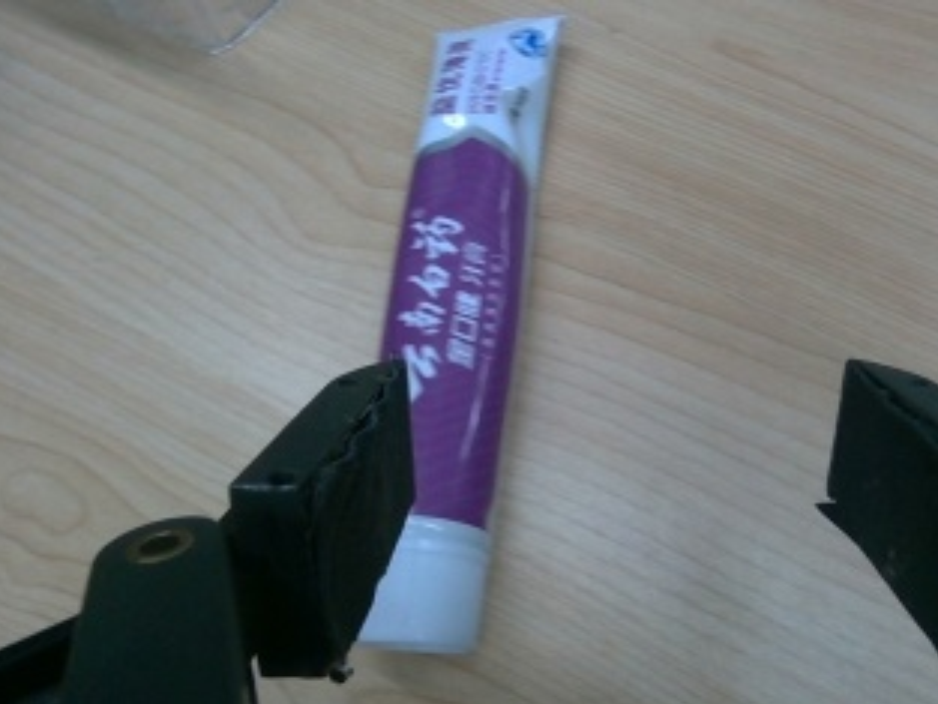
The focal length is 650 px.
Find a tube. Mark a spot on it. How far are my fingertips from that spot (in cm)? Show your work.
Where the fingertips would meet: pixel (619, 397), depth: about 11.2 cm
Tube: pixel (451, 319), depth: about 15.6 cm
Forward = object depth - fingertip depth = 15.6 - 11.2 = 4.4 cm
Right of the fingertips: about -3.7 cm
Down from the fingertips: about -1.6 cm
Total distance = sqrt(forward^2 + right^2 + down^2) = sqrt(4.4^2 + (-3.7)^2 + (-1.6)^2) = 6.0 cm
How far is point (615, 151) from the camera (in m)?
0.206
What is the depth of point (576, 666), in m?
0.146
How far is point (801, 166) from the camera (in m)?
0.202
